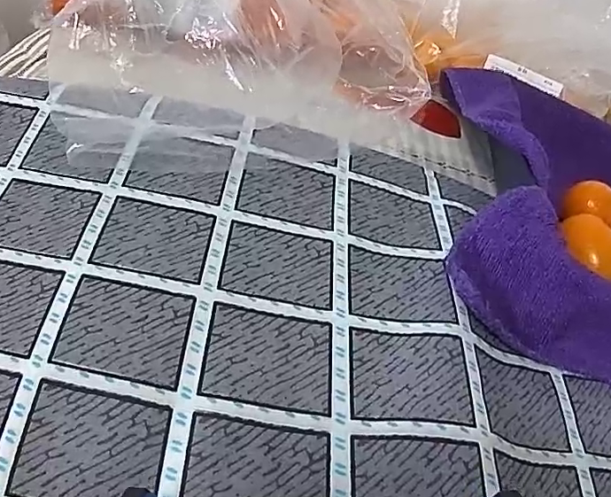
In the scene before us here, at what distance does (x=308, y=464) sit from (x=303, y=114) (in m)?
0.16

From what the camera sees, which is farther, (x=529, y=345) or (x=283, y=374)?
(x=529, y=345)

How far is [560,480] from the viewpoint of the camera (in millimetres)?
143

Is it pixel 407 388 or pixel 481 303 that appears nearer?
pixel 407 388

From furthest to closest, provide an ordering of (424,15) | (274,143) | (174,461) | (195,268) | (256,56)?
(424,15) → (256,56) → (274,143) → (195,268) → (174,461)

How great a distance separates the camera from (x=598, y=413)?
16.8 cm

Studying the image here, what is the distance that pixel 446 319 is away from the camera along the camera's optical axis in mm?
175

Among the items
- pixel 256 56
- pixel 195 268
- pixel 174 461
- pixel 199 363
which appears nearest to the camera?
pixel 174 461

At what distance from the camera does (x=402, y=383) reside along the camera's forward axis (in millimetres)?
153

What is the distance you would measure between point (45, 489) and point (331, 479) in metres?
0.07

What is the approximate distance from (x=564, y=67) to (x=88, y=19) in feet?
1.09

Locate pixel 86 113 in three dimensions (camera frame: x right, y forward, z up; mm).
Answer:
(-89, 208, 58)

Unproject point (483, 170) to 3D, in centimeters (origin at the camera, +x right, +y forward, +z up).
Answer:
(9.7, 28.9, 4.6)

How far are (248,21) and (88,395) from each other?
0.665 feet

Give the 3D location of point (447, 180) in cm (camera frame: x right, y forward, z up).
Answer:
(6.6, 24.9, 3.3)

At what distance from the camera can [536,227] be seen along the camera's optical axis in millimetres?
177

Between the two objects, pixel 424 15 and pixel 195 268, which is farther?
pixel 424 15

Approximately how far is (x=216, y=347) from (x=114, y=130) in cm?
10.8

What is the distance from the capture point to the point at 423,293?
0.601 feet

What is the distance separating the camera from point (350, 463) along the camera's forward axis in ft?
0.43

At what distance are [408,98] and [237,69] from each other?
79 mm

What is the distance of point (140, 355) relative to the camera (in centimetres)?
14.1

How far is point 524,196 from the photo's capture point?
0.627ft
